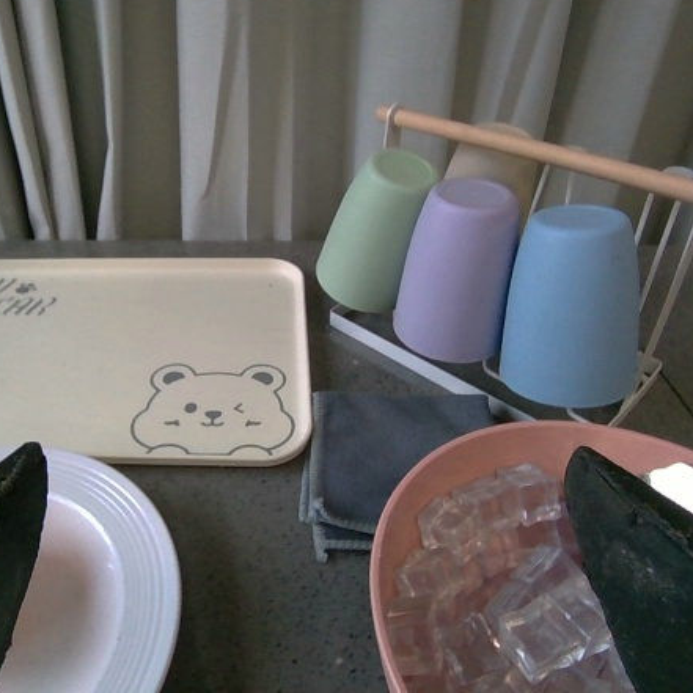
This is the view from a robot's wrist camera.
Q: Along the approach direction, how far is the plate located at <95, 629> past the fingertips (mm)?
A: 118
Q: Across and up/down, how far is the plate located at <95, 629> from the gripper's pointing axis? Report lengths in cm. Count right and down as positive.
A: [-9, 22]
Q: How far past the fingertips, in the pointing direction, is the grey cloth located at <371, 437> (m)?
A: 0.24
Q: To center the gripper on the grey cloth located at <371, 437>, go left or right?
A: right
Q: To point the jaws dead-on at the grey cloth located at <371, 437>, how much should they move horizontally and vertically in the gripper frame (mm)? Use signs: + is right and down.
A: [67, 200]
